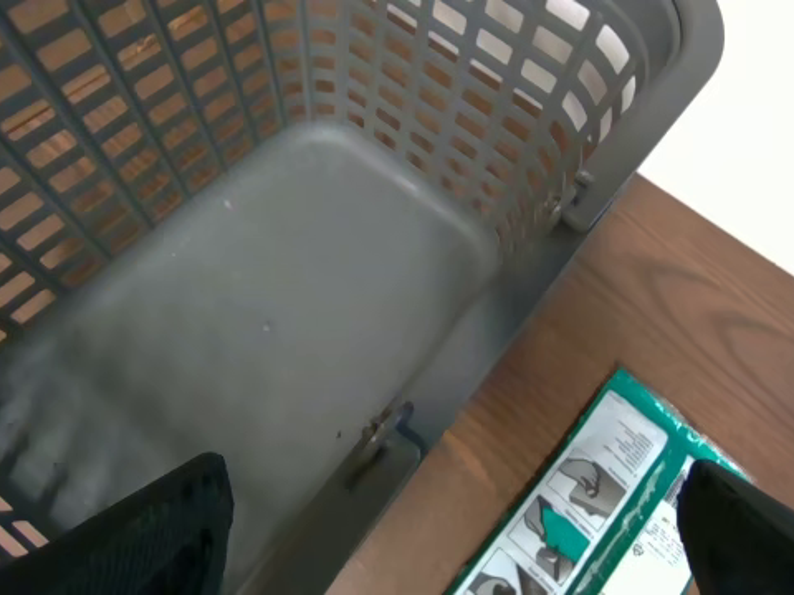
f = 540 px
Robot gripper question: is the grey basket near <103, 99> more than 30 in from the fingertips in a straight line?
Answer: no
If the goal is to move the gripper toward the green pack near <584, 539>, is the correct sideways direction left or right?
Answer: right
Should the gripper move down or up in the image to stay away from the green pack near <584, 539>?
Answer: up
